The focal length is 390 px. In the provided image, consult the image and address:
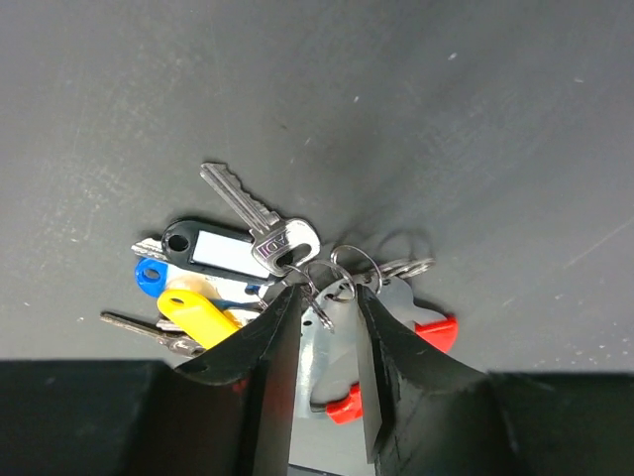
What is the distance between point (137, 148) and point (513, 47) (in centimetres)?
11.1

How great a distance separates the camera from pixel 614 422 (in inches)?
1.20

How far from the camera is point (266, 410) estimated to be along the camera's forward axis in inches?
2.50

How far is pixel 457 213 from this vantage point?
0.142 meters

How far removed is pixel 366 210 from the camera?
13.9 cm

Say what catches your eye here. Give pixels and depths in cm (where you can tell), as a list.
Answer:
- keyring (354,268)
- black tag (213,248): 14.2 cm

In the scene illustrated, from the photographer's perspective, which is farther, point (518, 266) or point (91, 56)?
point (518, 266)

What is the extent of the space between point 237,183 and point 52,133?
5.5 cm

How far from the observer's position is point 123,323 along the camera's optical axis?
173 mm

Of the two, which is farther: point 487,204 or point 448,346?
point 448,346

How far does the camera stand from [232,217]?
138mm

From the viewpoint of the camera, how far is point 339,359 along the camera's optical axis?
0.210 metres

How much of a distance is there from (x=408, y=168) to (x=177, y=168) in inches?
2.93

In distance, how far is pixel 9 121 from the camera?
0.357 ft

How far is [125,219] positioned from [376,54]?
0.327 feet

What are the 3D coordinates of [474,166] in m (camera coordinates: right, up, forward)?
(0.050, 0.024, 0.128)

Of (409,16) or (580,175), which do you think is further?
(580,175)

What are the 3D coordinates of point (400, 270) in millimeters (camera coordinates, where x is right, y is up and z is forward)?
(32, -13, 159)
